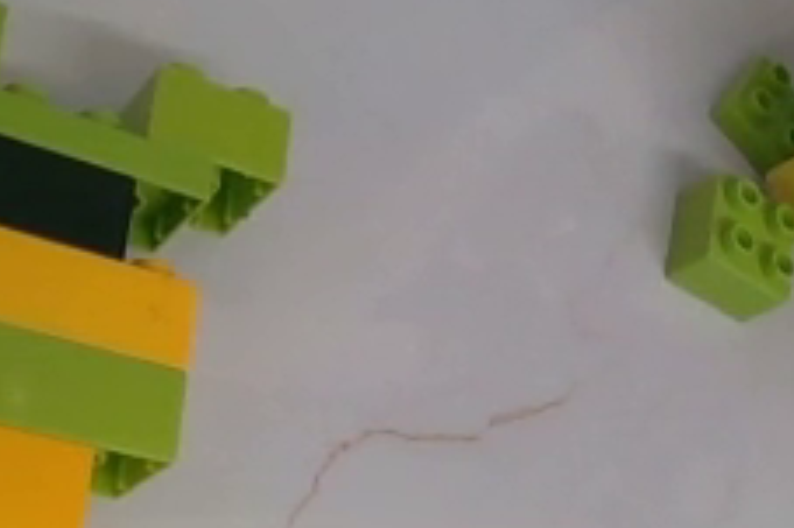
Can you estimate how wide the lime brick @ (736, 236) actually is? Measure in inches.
about 1.3 in
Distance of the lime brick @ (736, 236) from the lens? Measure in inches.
about 15.4 in
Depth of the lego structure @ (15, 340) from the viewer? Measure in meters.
about 0.248 m
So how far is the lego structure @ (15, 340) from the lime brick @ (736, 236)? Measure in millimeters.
about 215 mm
